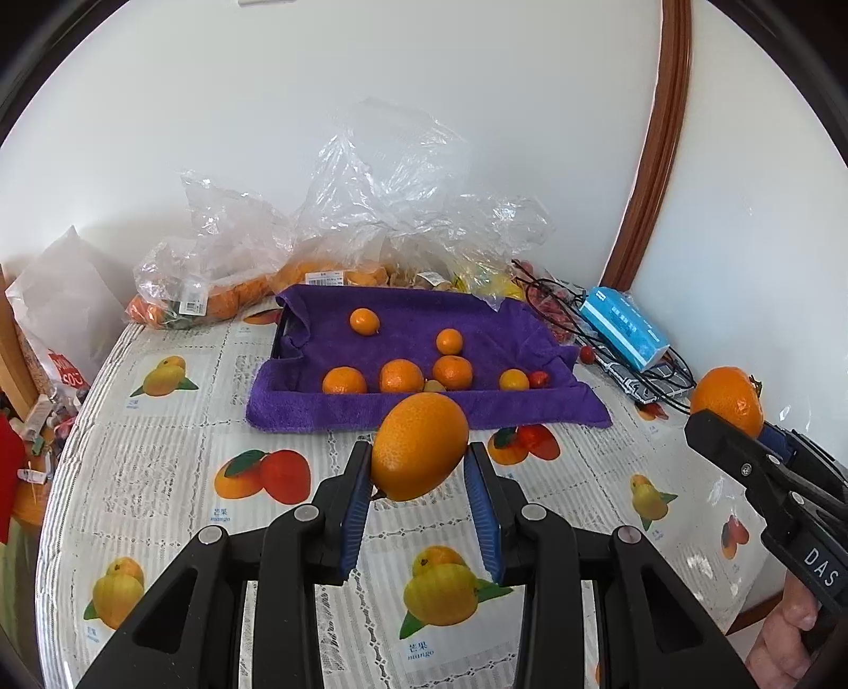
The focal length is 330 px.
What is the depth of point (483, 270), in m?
0.392
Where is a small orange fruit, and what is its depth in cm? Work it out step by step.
Position in the image: (339, 381)
Edge pixels: (323, 380), (364, 380)
Span in the image = 364 - 323 = 41 px
Real span ~ 3.8 cm
Depth = focal length * real span / span in the image = 330 * 3.8 / 41 = 30.6 cm
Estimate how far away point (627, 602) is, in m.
0.044
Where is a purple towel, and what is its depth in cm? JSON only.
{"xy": [319, 341], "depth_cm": 36.9}
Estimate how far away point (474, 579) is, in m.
0.196
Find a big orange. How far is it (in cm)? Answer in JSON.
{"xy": [422, 439], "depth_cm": 10.5}
